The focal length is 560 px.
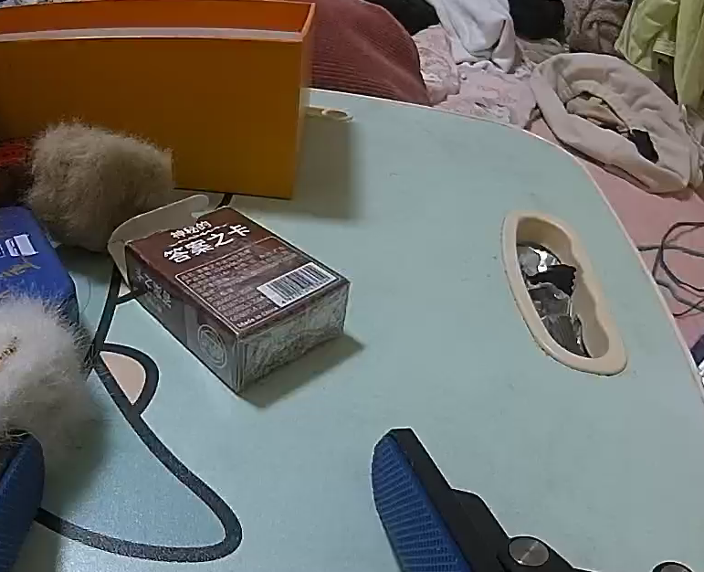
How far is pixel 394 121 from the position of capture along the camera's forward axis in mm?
329

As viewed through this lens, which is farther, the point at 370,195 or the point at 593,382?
the point at 370,195

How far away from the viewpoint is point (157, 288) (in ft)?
0.525

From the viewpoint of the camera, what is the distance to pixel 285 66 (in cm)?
19.7

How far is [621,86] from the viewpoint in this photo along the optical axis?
78.6 centimetres

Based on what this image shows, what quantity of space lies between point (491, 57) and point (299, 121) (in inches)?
31.43

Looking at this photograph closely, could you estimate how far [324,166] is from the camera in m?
0.268

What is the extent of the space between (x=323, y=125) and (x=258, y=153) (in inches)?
3.94

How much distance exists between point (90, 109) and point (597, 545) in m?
0.234

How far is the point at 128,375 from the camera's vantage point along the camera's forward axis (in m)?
0.149

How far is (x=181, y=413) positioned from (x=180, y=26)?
24.8cm

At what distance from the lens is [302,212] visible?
231mm

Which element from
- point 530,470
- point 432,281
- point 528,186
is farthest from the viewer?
point 528,186

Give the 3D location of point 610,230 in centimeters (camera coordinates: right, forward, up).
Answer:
(13.4, 26.4, 2.7)

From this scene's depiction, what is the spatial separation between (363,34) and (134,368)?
354mm

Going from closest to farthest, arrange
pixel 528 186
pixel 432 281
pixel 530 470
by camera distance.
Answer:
pixel 530 470
pixel 432 281
pixel 528 186

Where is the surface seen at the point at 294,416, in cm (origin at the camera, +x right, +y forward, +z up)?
(-1.5, 14.8, -3.5)

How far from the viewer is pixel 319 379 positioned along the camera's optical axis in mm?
160

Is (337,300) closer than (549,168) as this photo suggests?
Yes

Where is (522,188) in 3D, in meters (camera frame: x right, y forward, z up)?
(0.091, 0.281, 0.049)

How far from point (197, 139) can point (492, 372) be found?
0.142m

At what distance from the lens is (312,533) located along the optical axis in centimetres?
12.1

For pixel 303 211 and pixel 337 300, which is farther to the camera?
pixel 303 211
